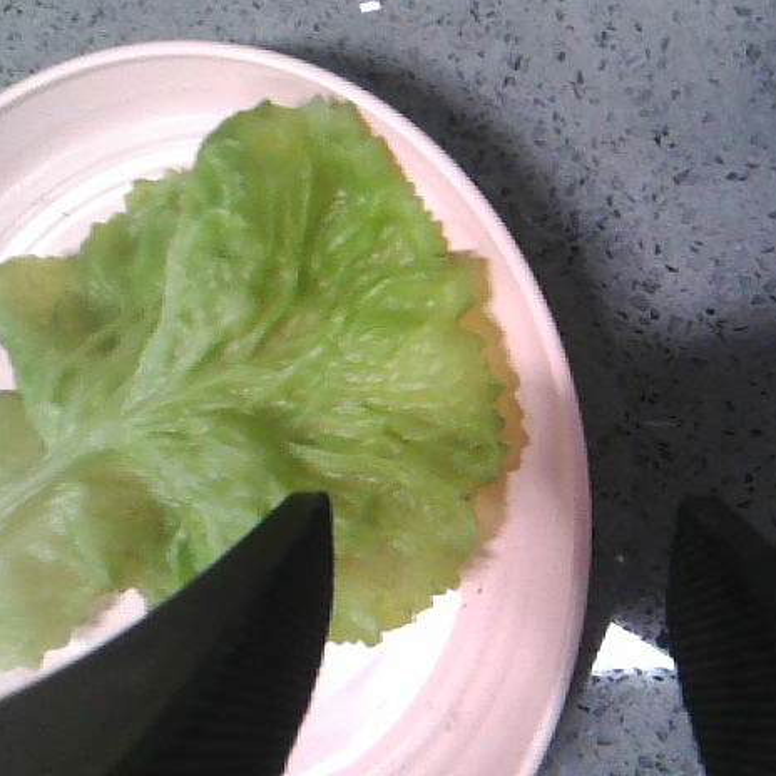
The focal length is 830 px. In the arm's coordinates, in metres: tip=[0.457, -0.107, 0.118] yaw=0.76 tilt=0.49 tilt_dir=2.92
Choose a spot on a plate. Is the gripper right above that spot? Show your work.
Plate: at (460, 693)
Going straight down, the gripper lands at: (564, 512)
Error right in the picture ≈ -0.024 m
Error up in the picture ≈ -0.040 m
Picture right, in the arm's axes = (cos(yaw), sin(yaw)) = (cos(0.76), sin(0.76)) = (0.725, 0.689)
Picture up, in the arm's axes = (-sin(yaw), cos(yaw)) = (-0.689, 0.725)
Move = error right × picture right + error up × picture up = -0.024 × (0.725, 0.689) + (-0.040) × (-0.689, 0.725) = (0.010, -0.046) m
New position = tip + move = (0.457, -0.107) + (0.010, -0.046) = (0.467, -0.153) m
Distance to move = √(0.010² + (-0.046)²) = 0.047 m
Lined up (within 0.02 m)? 0.047 ≥ 0.02, so no
